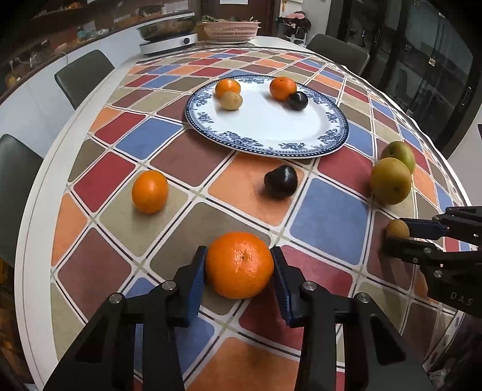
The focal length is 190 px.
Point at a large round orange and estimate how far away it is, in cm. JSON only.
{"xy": [238, 265], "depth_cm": 8.7}
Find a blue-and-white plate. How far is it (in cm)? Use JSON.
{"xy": [265, 127], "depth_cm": 20.1}
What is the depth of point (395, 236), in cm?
11.7
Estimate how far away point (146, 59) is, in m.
0.47
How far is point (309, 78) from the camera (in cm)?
32.5
